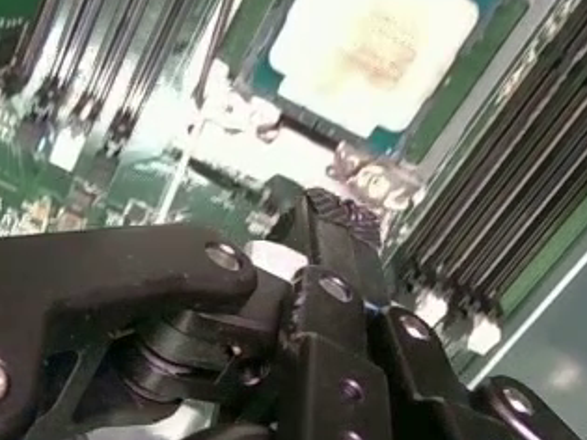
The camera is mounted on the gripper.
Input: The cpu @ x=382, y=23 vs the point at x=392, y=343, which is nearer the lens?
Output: When the cpu @ x=382, y=23 and the point at x=392, y=343 are compared by distance to the camera, the closer is the point at x=392, y=343.
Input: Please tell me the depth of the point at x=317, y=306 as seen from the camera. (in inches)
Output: The point at x=317, y=306 lies at roughly 4.6 in from the camera.
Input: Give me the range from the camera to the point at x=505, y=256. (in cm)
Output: From where the picture was taken, the point at x=505, y=256 is about 23.1 cm away.
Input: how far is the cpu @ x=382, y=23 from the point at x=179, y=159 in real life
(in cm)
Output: As the crow flies, the point at x=179, y=159 to the cpu @ x=382, y=23 is 6.8 cm.
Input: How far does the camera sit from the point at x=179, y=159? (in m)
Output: The range from the camera to the point at x=179, y=159 is 0.215 m.
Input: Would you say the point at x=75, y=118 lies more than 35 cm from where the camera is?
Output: no
